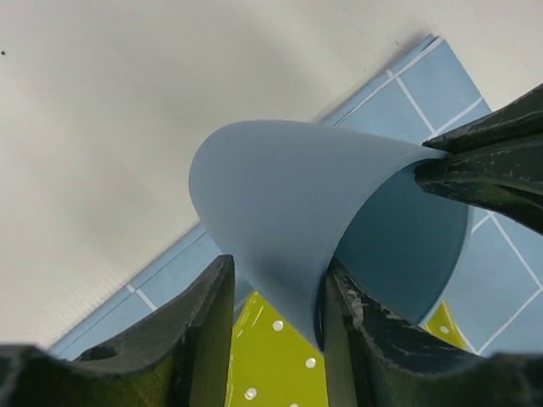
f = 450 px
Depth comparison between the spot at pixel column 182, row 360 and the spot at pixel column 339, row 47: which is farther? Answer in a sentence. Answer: I think the spot at pixel column 339, row 47.
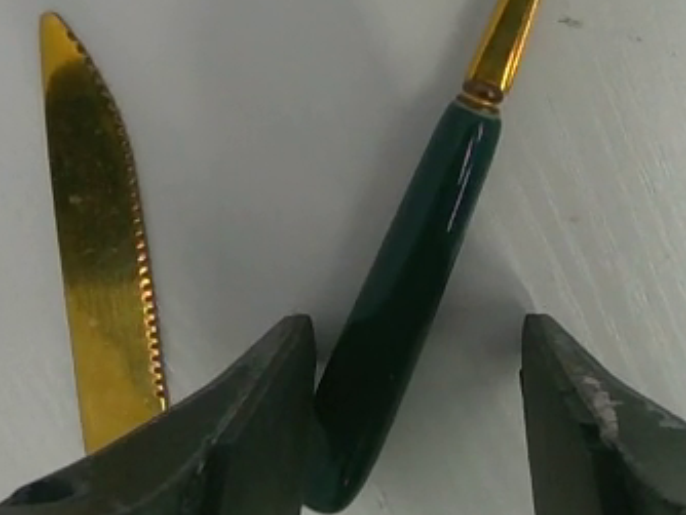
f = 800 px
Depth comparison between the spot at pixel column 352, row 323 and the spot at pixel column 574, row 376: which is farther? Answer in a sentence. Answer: I think the spot at pixel column 352, row 323.
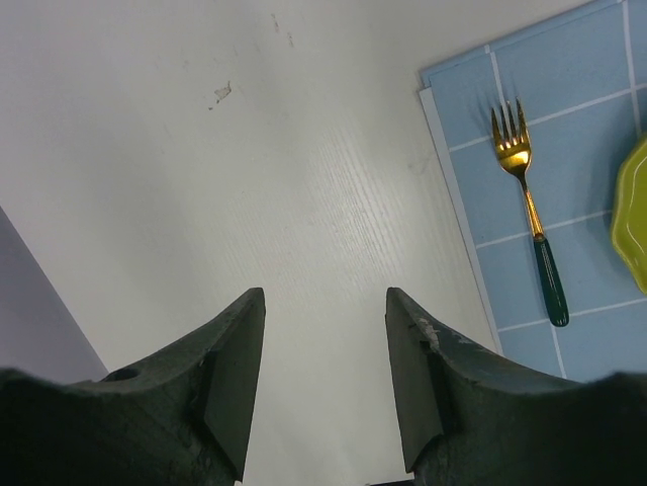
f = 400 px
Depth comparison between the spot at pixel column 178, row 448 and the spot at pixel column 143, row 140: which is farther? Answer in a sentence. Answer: I think the spot at pixel column 143, row 140.
